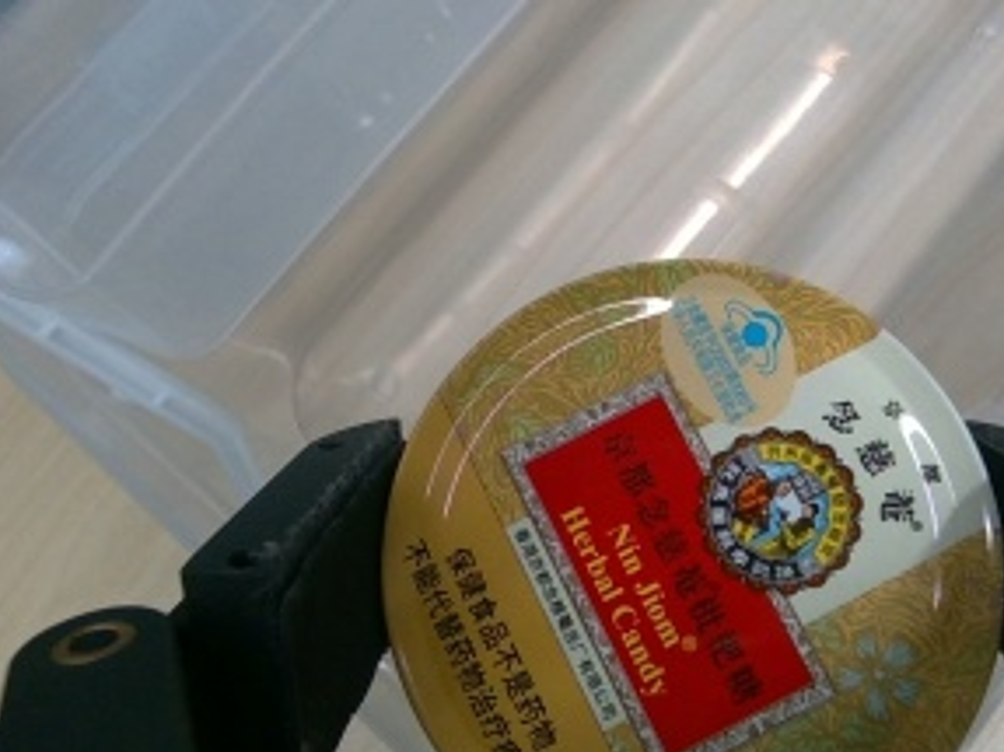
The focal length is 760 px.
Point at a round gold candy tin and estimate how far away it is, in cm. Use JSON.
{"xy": [697, 568], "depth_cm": 7.7}
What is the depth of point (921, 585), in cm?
7.7
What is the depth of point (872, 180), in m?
0.233
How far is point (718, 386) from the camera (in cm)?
8.0
